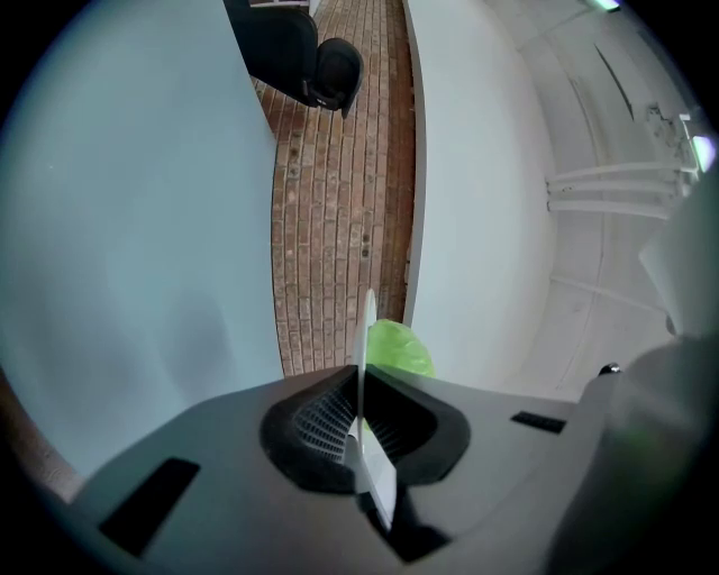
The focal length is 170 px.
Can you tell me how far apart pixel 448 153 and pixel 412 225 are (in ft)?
1.287

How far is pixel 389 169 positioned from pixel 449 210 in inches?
13.59

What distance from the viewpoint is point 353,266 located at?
2.573 feet

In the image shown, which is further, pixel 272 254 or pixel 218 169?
pixel 272 254

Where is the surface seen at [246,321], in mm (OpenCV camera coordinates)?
(-338, 111, 449)

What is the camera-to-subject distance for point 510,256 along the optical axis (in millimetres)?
838

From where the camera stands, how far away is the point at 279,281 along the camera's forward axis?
720 millimetres

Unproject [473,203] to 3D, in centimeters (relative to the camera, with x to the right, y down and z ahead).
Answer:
(56.6, -40.2, 69.7)

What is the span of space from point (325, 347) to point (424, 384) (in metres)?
0.852

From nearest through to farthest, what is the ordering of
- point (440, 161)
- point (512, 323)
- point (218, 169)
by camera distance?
1. point (218, 169)
2. point (440, 161)
3. point (512, 323)

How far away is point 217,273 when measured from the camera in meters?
0.304

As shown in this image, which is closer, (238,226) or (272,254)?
(238,226)

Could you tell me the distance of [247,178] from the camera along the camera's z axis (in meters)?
0.391

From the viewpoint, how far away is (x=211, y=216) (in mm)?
263

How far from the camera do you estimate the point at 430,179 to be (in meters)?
0.628

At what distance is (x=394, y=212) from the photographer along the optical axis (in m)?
0.766

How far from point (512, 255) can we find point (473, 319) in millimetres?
492
